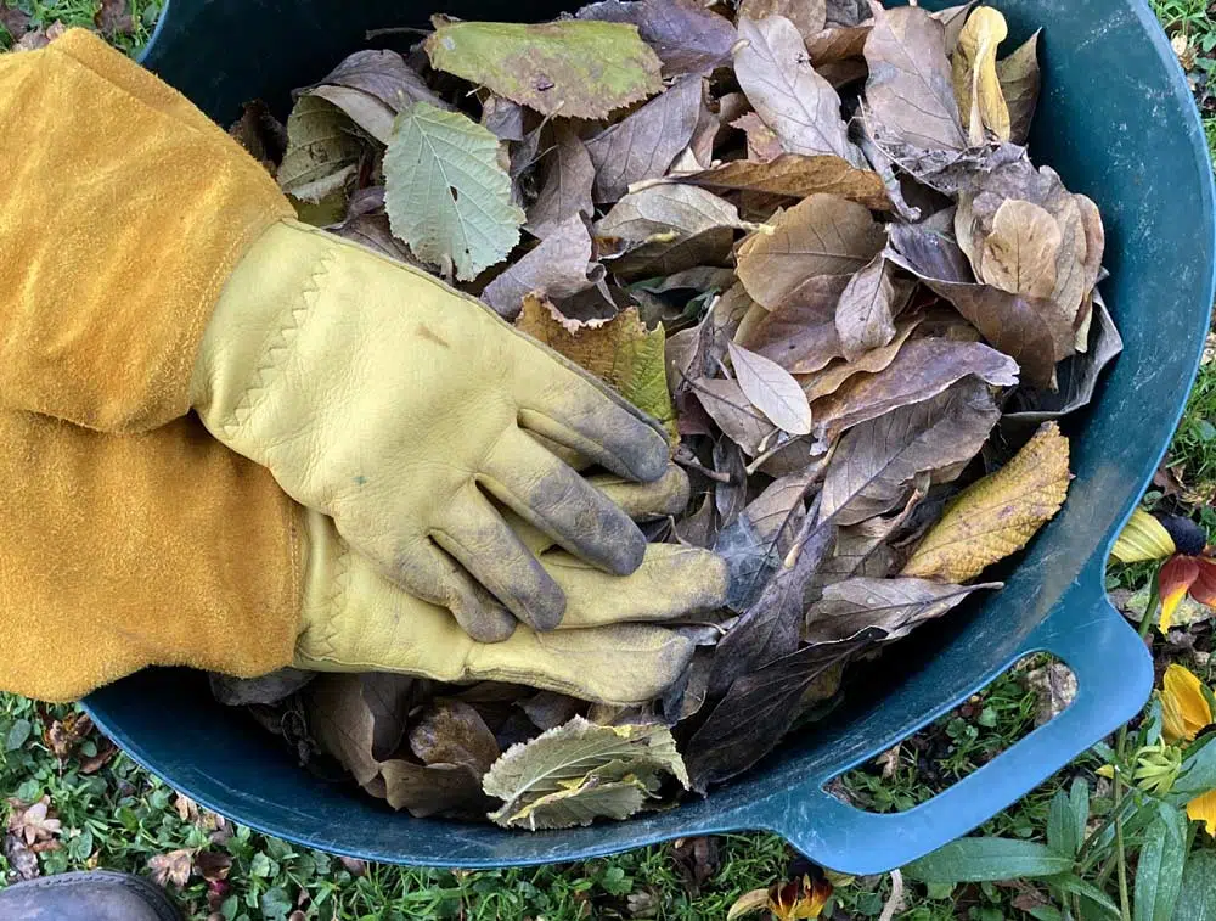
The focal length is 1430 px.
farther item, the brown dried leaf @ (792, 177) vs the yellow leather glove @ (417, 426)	The brown dried leaf
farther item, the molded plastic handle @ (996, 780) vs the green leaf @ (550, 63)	The green leaf
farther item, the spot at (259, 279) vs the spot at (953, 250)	The spot at (953, 250)
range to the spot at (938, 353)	68.1 centimeters
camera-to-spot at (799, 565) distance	67.6 centimeters
